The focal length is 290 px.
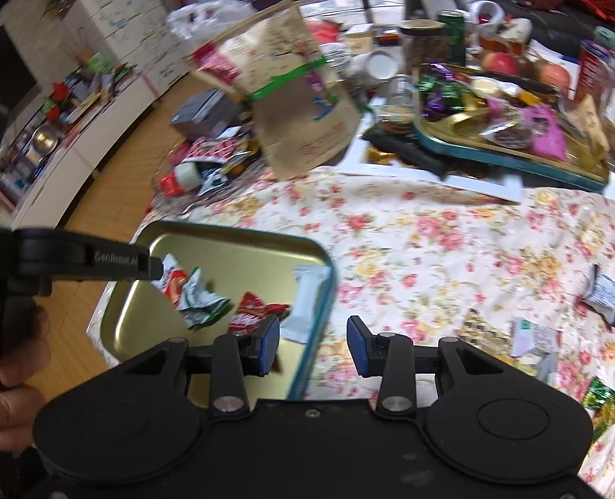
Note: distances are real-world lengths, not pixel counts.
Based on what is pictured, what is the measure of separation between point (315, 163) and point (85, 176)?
175.6 cm

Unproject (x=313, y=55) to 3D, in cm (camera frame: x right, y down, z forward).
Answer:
(-0.2, -27.3, 33.0)

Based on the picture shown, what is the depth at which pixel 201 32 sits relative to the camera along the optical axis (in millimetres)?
301

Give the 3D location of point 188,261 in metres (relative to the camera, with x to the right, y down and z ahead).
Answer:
(-0.170, 0.012, 0.360)

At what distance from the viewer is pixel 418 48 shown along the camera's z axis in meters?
0.362

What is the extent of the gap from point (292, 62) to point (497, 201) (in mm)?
307

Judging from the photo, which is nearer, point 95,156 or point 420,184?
point 420,184

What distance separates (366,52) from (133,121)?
180.9 cm

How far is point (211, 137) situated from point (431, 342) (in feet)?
1.380

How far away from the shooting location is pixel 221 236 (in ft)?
1.165

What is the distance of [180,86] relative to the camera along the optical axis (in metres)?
1.771

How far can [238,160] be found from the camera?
0.389m

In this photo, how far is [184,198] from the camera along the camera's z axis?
40.6 centimetres

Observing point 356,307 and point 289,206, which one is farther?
point 289,206

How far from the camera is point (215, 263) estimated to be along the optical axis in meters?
0.345

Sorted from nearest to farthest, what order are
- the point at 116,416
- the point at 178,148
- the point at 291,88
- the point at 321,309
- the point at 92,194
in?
the point at 116,416 → the point at 321,309 → the point at 291,88 → the point at 178,148 → the point at 92,194

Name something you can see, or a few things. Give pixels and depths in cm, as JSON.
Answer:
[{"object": "tray", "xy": [231, 230], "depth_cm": 33.4}, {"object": "red packet", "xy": [252, 309], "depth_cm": 27.0}, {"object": "pale bar", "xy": [308, 299], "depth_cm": 26.9}]

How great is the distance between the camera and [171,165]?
0.474m
